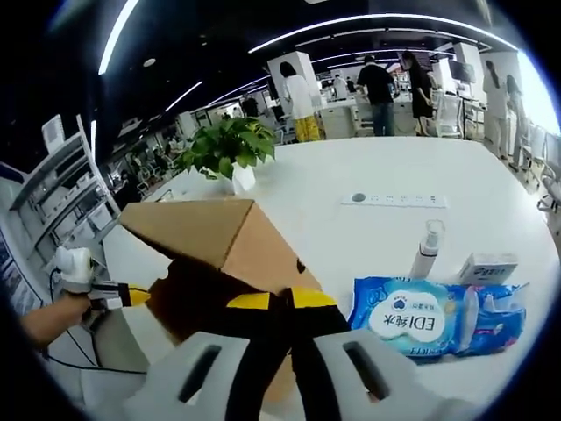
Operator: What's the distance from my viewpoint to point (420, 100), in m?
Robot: Approximately 1.60 m
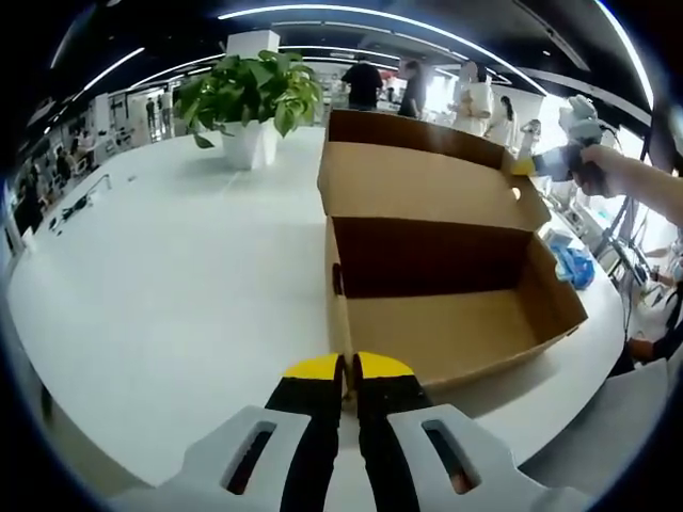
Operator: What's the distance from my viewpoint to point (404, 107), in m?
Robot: Approximately 2.34 m
